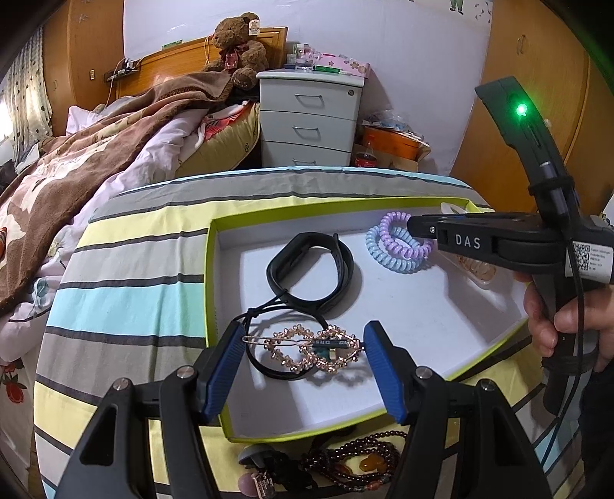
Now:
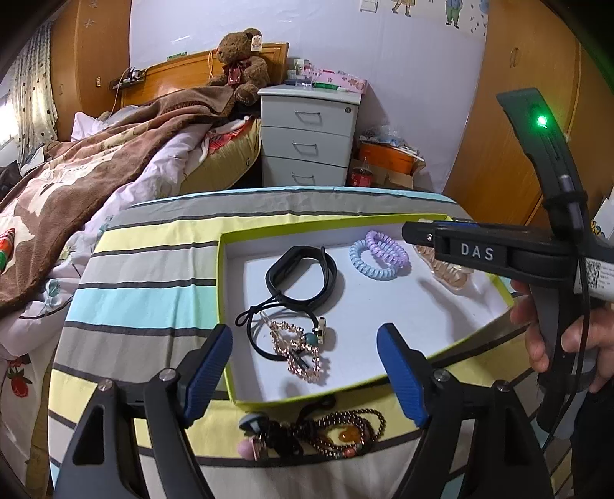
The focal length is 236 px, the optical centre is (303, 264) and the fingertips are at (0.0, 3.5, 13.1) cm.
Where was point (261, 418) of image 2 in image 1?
[265, 452]
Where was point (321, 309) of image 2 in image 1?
[335, 310]
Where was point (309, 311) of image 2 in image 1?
[320, 314]
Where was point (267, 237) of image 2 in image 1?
[267, 223]
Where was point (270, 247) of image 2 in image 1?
[272, 234]
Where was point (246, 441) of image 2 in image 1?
[248, 475]
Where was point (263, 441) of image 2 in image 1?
[269, 478]
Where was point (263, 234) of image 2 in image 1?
[262, 219]
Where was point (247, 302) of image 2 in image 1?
[244, 302]
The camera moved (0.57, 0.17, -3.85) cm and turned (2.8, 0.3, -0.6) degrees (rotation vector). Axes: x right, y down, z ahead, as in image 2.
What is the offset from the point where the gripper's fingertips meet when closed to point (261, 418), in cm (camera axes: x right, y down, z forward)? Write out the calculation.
Match in image 1: (265, 452)
Lens distortion: too large to triangulate
Estimated depth ≈ 12.1 cm
Right of the camera ≈ -2.6 cm
Down from the camera ≈ 9.5 cm
Offset = (right, down, depth) - fingertips = (-2.6, 9.5, 12.1) - (0.0, 3.5, 13.1) = (-2.6, 6.0, -1.0) cm
Would the fingertips close on that exact spot? no
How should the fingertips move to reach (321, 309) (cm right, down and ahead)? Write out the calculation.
Match in image 1: (335, 310)
Lens distortion: small
Corrected for the turn = (335, 310) rotated by (-2.8, -0.3, 0.6) degrees = (334, 322)
Disparity in x = 334 - 321 = 13 px
Pixels from centre = 334 - 303 = 31 px
Depth = (focal length · move right - pixels from centre · move ahead) / disparity = (236 · 0.57 - 31 · (-3.85)) / 13 = (134.52 - (-119.35)) / 13 = 253.87 / 13 = 19.5 cm
Right of the camera = (x - centre x) · depth / focal length = (321 - 303) · 19.5 / 236 = 1.5 cm
Down from the camera = (y - centre y) · depth / focal length = (309 - 264) · 19.5 / 236 = 3.7 cm
Offset = (right, down, depth) - fingertips = (1.5, 3.7, 19.5) - (0.0, 3.5, 13.1) = (1.5, 0.2, 6.4) cm
Would the fingertips close on that exact spot? no
